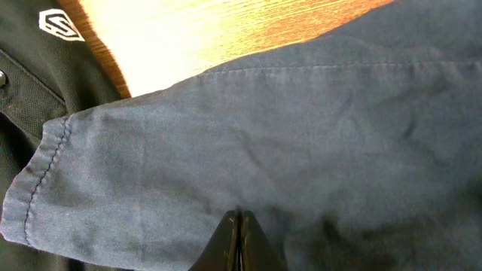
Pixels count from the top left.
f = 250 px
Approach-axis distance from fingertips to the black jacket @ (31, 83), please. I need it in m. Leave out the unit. 0.062
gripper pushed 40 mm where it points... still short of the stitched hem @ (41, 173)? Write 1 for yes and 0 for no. 0
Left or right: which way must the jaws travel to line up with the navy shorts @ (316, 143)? right
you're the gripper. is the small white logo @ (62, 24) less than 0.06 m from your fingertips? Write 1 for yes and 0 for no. 0
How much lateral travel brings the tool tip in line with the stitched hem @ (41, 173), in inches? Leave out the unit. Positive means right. -3.4
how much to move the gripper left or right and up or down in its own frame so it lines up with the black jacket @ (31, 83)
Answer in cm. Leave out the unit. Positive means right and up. -11.5, 4.0
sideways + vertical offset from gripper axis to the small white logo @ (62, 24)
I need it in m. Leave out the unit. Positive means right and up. -0.101, 0.069
